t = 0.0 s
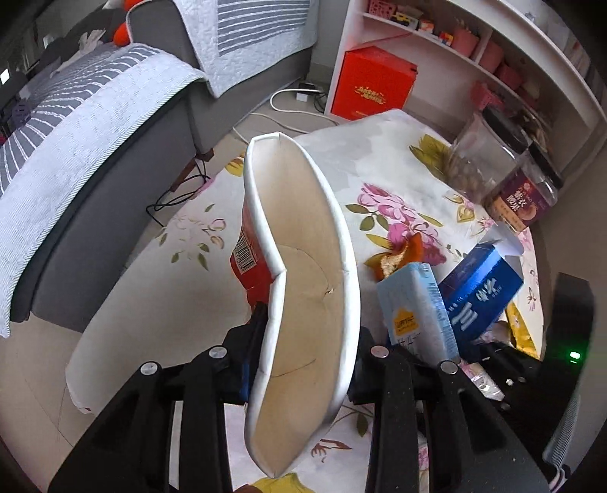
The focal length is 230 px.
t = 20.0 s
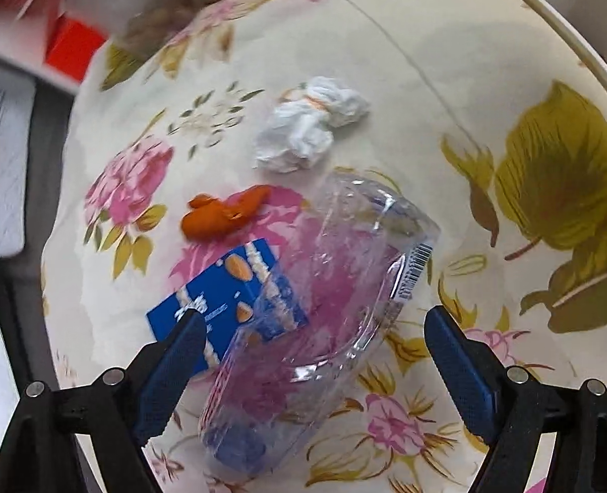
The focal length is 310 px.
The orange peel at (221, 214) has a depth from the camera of 18 cm.
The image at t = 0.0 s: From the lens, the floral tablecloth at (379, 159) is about 34 cm away.
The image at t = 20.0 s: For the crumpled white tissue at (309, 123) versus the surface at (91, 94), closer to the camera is the crumpled white tissue at (309, 123).
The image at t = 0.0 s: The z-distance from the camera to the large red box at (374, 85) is 65 cm.
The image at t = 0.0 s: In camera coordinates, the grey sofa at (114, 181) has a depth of 33 cm.
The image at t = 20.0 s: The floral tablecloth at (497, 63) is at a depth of 14 cm.
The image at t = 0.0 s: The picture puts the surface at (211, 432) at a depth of 4 cm.
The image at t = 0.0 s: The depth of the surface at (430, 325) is 16 cm.
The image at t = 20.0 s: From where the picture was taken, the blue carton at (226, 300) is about 17 cm away.
